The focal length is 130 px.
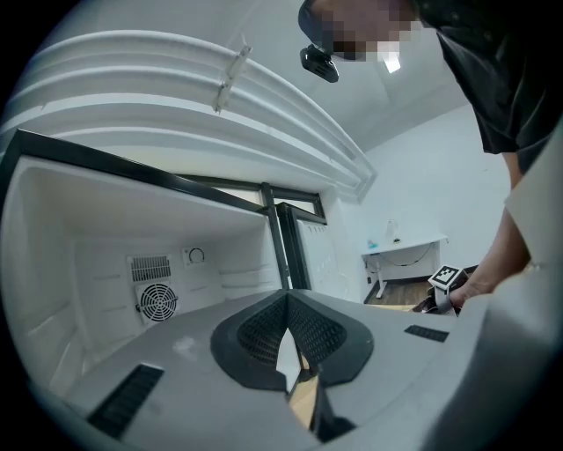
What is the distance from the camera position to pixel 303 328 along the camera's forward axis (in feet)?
0.26

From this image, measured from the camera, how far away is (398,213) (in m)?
1.83

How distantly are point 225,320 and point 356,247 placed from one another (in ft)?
6.74

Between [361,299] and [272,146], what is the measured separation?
216.7 centimetres

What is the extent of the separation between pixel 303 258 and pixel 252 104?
924mm

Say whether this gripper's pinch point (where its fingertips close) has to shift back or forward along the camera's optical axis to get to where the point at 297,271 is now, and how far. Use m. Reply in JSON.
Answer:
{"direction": "forward", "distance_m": 0.174}

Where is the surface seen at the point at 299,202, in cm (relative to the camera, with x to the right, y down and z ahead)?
(19.6, -29.1, 164.7)

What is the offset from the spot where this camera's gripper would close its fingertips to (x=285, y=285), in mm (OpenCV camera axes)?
(-4, 88, 184)

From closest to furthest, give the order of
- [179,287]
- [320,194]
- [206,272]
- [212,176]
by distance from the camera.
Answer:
1. [179,287]
2. [206,272]
3. [212,176]
4. [320,194]

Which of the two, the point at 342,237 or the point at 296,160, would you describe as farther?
the point at 342,237

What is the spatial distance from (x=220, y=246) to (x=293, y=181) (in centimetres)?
121.3

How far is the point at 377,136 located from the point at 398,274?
8.230 feet

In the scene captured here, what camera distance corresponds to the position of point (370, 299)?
1.70 meters

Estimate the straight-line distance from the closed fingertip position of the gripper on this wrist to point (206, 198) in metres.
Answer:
0.15

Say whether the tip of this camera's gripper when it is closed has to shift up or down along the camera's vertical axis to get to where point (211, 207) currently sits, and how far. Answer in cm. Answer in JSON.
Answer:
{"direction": "up", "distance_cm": 7.9}

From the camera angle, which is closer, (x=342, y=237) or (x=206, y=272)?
(x=206, y=272)

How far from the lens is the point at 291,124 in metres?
0.87

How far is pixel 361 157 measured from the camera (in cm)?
144.9

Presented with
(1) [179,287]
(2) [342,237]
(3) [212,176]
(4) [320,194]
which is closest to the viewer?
(1) [179,287]

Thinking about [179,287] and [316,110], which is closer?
[179,287]

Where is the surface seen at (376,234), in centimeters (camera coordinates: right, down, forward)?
(167.8, 17.1, 211.5)

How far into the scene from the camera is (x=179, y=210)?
0.490ft

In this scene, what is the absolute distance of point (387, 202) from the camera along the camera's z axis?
1.96 m

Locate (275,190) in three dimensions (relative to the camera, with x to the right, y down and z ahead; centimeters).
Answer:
(-8.6, -36.6, 137.7)

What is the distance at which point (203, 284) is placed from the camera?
31.3 centimetres

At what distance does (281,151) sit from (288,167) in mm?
175

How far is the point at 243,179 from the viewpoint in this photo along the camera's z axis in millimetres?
1139
